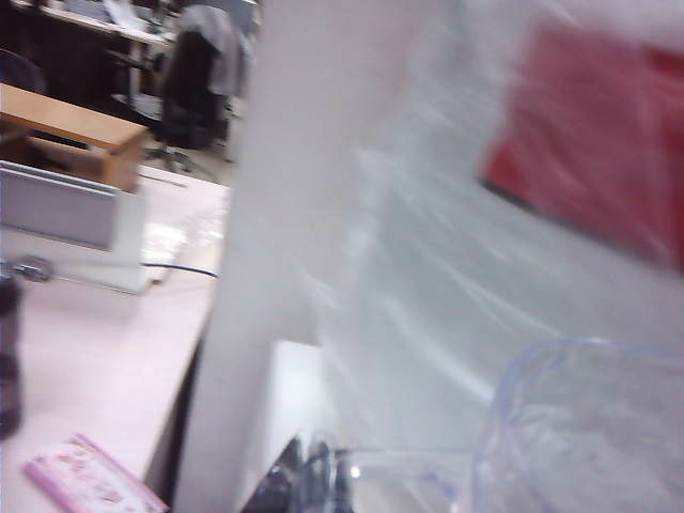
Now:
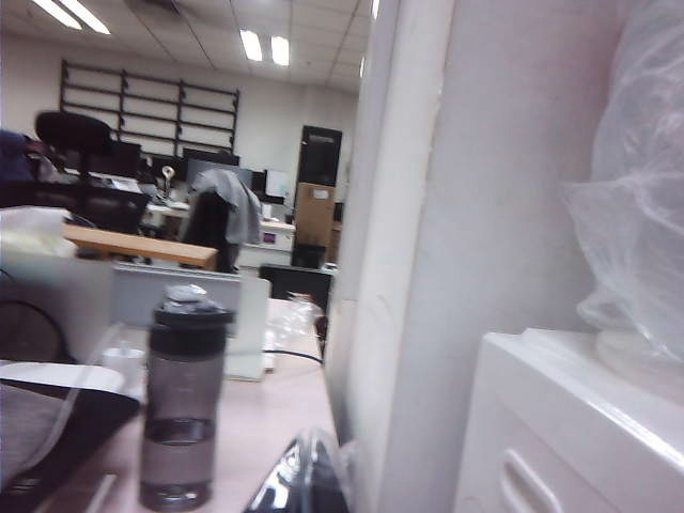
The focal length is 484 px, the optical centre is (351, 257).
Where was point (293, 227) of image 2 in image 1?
hidden
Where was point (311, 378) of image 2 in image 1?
[195, 297]
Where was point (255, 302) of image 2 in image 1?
[132, 218]
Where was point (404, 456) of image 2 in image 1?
[206, 422]
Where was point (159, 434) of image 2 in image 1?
out of view
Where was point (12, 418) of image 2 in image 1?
out of view
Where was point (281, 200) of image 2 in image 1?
hidden
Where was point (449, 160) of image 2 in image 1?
[262, 146]
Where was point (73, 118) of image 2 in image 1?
out of view
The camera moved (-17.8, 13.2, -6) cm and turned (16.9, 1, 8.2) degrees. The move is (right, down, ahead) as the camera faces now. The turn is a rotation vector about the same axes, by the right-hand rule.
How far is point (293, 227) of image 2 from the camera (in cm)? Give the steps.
Same point in image 1: hidden, so can't triangulate
Depth by eye ≈ 479.6 cm
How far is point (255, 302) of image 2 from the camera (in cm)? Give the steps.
Same point in image 1: (132, 218)
Lens distortion: small
Without the rotation = (132, 218) rotated by (-16.9, -1, -8.2) degrees = (122, 396)
Parallax in x = 122 − 255 = -133 px
Pixels from centre = 122 − 351 = -229 px
Depth = (focal length × move right − pixels from centre × move ahead) / parallax = (484 × (-17.8) − (-229) × (-6)) / (-133) = (-8615.2 − 1374) / (-133) = -9989.2 / (-133) = 75.1 cm
